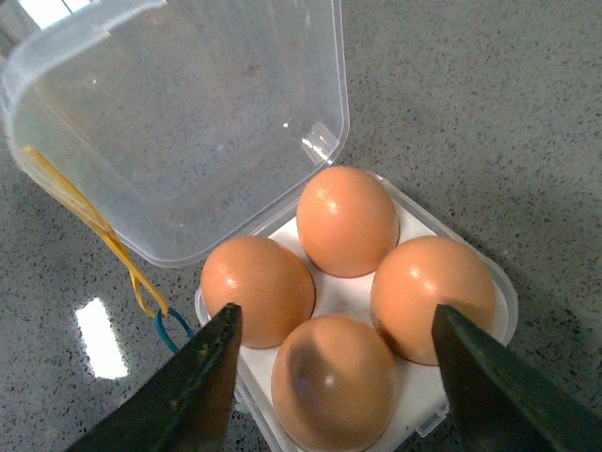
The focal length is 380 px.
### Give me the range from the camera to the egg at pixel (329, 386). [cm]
~10.7 centimetres

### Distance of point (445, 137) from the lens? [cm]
~22.4 centimetres

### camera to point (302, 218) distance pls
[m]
~0.151 metres

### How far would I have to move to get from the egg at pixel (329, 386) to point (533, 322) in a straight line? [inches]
~4.0 inches

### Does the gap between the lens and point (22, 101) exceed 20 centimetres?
no

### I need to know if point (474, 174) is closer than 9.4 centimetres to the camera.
no

